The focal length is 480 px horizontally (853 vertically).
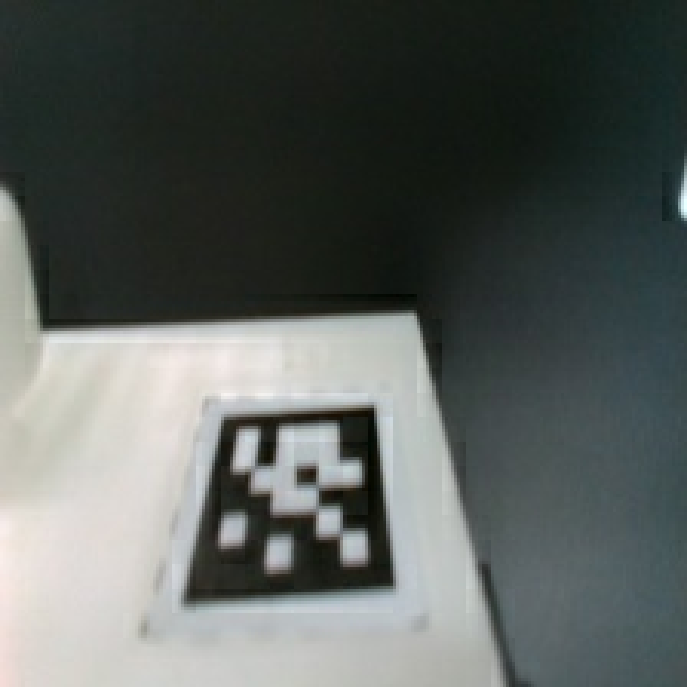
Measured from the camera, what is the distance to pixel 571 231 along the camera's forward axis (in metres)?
0.101

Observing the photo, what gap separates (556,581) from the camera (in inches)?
4.53

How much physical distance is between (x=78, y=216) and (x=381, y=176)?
0.067m

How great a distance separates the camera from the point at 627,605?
0.115 meters

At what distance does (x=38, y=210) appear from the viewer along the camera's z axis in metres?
0.108

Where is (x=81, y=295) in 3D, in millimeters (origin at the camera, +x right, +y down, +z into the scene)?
(-61, -5, 110)

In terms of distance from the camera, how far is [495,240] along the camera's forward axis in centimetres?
10.2

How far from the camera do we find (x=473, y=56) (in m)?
0.096

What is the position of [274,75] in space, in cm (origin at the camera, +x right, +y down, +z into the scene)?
(-1.5, -3.0, 9.9)

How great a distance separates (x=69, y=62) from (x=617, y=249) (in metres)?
0.117

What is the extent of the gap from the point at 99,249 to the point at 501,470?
0.095 m

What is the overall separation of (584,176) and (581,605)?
2.26 inches

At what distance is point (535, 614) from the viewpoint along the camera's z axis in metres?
0.117

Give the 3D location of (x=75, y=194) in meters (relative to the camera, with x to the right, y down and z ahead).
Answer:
(-0.060, -0.018, 0.106)

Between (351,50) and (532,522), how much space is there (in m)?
0.072

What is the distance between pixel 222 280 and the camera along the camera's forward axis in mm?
107

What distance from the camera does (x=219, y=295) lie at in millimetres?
108

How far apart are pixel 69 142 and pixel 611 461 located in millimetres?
126
